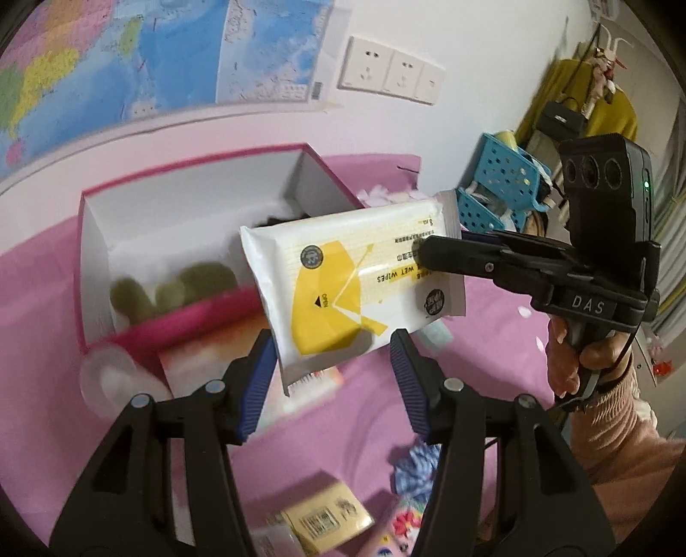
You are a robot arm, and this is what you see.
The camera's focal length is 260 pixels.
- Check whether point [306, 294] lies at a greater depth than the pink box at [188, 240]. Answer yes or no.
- no
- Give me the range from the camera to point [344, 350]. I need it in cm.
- It's about 13 cm away.
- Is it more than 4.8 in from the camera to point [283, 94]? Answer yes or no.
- yes
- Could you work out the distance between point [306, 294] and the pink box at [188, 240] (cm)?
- ~24 cm
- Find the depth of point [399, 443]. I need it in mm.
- Looks like 210 mm.
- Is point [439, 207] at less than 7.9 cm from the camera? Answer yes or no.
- no
